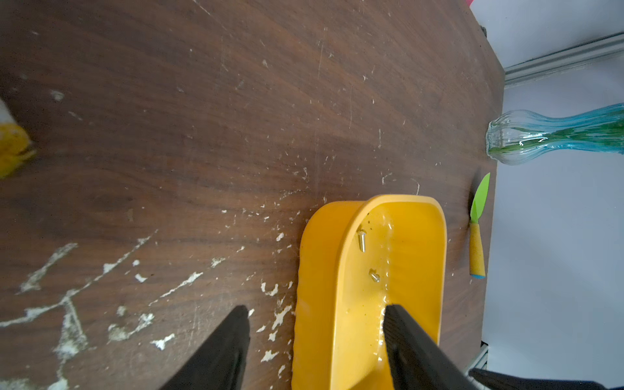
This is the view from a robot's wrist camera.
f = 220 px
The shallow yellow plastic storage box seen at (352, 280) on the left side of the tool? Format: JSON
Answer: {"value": false}
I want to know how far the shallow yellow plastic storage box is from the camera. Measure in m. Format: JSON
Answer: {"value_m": 0.241}
